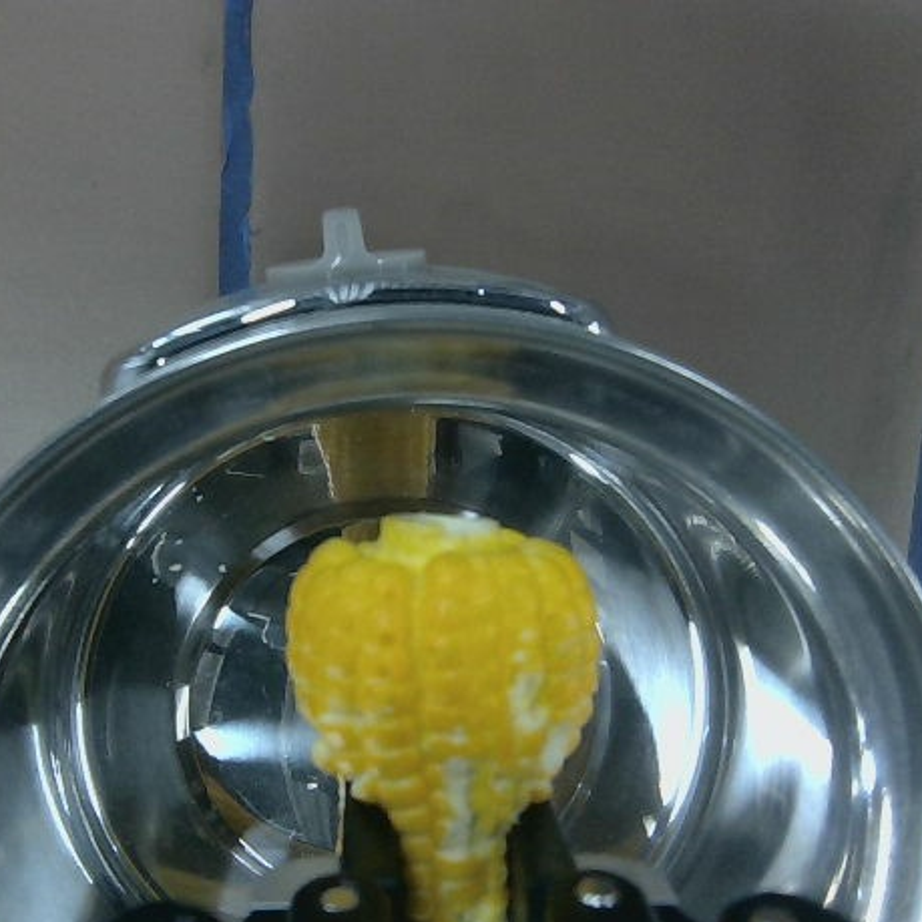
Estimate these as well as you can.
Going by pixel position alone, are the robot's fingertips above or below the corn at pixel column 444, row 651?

below

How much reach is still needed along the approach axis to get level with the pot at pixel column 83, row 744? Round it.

0.09 meters

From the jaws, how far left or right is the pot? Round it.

left 0.09 meters

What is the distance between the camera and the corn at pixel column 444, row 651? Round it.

0.14 meters

